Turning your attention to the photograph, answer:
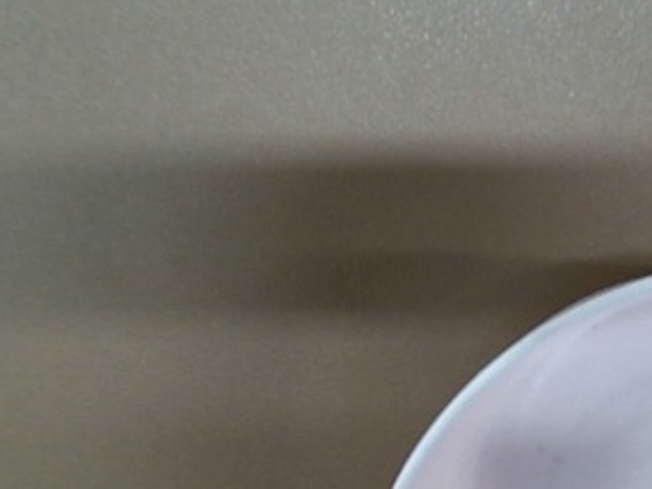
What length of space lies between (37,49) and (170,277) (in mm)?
44

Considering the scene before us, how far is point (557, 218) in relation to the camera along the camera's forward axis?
15.3cm

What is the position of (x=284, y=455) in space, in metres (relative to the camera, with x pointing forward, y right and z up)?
(0.169, -0.008, -0.041)

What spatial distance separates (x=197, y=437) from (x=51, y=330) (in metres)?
0.033

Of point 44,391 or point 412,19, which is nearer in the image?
point 412,19

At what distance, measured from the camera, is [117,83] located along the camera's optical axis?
16.0 cm

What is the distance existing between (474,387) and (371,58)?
57mm

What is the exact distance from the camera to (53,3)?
0.522 ft

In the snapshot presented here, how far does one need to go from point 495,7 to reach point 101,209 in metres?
0.077

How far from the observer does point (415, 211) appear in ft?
0.514

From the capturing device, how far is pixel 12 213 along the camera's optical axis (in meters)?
0.168

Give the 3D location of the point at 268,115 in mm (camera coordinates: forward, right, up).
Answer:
(157, -9, 22)

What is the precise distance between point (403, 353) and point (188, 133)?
54mm

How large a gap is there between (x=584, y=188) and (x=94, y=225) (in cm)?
8.7

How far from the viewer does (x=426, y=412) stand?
0.164 meters

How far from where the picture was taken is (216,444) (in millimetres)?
171

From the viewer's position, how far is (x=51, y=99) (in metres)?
0.163

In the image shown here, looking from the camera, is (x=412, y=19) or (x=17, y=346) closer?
(x=412, y=19)

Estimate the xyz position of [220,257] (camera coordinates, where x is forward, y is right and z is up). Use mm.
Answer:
(163, -18, -3)

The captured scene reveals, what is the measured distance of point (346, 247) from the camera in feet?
0.524
